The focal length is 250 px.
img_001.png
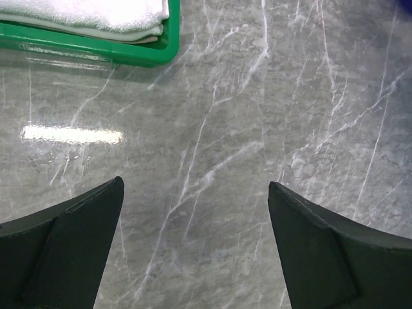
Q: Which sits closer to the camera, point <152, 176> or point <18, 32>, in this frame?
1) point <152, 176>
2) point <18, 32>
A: 2
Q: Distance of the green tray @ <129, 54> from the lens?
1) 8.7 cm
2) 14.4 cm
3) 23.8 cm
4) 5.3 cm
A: 3
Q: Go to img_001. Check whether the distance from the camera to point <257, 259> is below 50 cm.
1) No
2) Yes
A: 2
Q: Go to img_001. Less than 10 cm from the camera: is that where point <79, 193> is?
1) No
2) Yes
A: 1
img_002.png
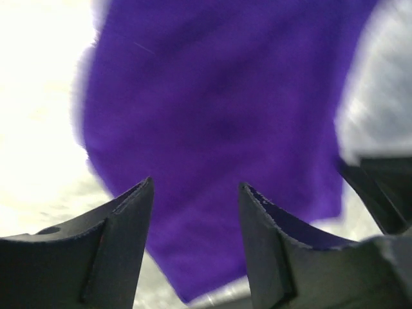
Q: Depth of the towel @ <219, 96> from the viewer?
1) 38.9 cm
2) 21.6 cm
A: 2
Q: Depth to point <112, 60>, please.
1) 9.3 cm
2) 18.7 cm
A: 2
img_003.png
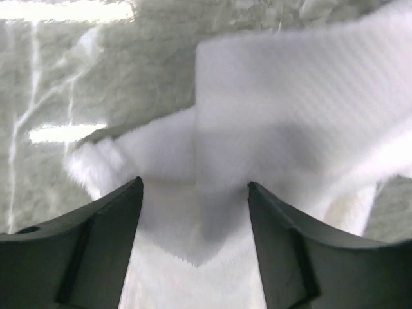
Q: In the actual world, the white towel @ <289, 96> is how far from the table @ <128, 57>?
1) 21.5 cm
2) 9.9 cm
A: 2
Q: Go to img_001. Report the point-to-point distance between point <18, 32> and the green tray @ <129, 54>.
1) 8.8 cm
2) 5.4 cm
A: 1
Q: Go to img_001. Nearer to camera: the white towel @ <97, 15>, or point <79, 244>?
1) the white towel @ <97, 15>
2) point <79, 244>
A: 2
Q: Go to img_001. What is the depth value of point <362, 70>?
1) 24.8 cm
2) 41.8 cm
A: 2
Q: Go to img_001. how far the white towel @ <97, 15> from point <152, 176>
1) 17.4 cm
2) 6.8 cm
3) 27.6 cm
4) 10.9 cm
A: 1
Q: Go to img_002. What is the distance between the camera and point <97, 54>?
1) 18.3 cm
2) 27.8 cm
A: 1
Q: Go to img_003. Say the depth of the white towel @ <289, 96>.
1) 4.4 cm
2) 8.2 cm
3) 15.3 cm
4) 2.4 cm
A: 3
